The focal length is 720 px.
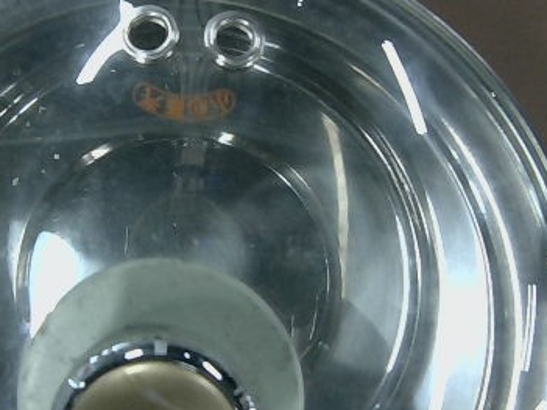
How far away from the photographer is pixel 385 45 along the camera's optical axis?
201 millimetres

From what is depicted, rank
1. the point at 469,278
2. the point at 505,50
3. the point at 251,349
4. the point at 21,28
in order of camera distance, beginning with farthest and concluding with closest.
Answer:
the point at 505,50 > the point at 469,278 > the point at 21,28 > the point at 251,349

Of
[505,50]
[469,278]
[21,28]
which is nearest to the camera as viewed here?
[21,28]

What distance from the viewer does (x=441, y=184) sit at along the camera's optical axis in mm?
215

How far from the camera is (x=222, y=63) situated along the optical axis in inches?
8.40

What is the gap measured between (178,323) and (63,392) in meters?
0.03

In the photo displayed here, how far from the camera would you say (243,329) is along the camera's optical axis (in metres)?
0.17

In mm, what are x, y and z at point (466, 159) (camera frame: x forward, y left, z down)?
(208, -54, -13)

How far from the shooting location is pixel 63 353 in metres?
0.16

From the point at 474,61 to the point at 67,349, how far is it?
131 millimetres

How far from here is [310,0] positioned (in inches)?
7.97

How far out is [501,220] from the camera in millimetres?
211

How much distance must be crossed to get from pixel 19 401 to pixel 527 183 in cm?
14.7

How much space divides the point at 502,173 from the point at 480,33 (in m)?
0.15

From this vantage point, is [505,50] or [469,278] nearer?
[469,278]

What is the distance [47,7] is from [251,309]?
100mm

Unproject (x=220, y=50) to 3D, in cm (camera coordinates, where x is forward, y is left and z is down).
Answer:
(21.1, 1.6, -4.5)

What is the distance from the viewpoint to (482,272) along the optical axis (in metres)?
0.22

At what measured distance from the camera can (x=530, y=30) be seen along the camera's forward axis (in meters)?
0.34

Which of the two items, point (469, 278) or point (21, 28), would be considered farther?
point (469, 278)

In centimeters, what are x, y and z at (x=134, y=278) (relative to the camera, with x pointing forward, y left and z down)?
(16.8, 3.3, 1.7)

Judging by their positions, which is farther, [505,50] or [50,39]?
[505,50]

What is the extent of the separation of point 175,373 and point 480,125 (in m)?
0.11
